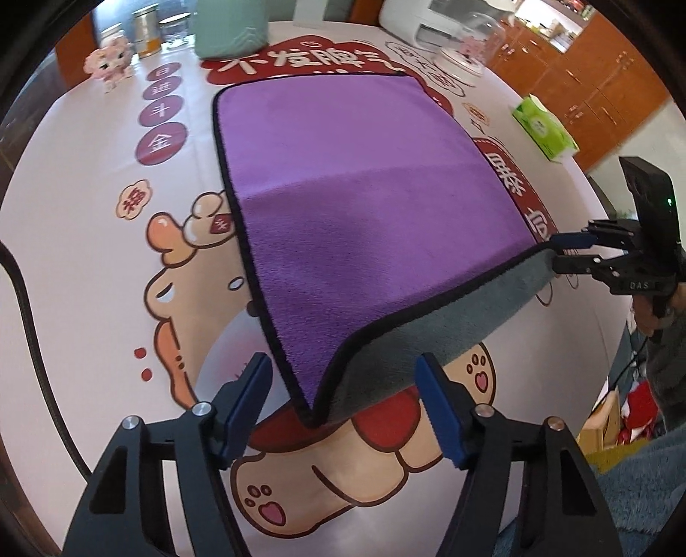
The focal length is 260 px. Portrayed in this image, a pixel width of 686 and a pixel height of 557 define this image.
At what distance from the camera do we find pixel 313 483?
0.129 metres

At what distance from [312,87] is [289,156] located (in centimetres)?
12.9

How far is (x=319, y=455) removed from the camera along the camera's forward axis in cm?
13.6

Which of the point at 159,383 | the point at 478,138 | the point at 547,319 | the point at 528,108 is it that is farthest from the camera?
the point at 528,108

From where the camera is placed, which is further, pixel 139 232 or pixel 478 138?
pixel 478 138

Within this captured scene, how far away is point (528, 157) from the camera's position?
0.319 m

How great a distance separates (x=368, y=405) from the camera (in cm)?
13.8

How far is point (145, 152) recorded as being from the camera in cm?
16.9

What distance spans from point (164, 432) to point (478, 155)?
1.200 ft

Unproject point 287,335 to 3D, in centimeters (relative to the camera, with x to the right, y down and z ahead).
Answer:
(-3.2, 2.6, 15.1)

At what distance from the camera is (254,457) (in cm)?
12.7

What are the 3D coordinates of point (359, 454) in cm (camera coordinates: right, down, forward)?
(1.2, 10.2, 14.1)

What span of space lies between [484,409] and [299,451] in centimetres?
11.1

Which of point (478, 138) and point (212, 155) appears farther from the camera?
point (478, 138)

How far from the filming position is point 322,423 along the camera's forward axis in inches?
4.77

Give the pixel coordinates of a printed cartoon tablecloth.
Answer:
[86, 257]

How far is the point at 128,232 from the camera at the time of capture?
14.7 centimetres

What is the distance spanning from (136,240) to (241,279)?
0.091 m
